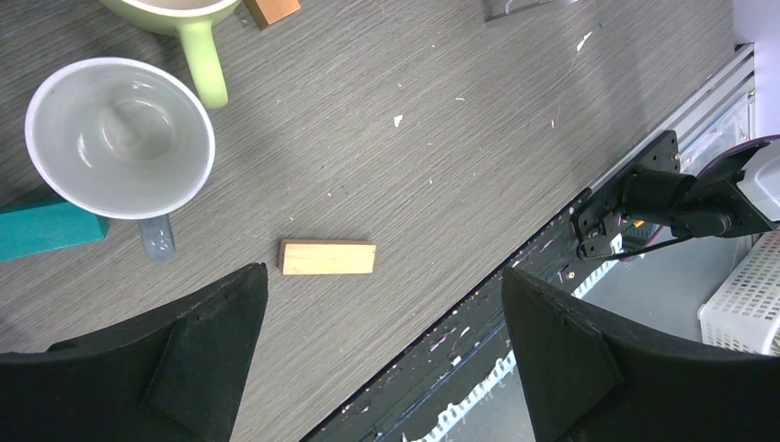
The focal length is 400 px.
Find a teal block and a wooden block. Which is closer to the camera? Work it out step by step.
Teal block: at (47, 226), depth ~ 21.2 cm
Wooden block: at (310, 257), depth ~ 30.1 cm
Comparison: 21.2 < 30.1
Closer: teal block
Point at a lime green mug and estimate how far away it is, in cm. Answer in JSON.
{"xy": [185, 18], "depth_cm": 16.0}
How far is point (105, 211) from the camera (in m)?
0.171
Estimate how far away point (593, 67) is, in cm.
42.2
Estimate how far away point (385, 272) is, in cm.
35.5
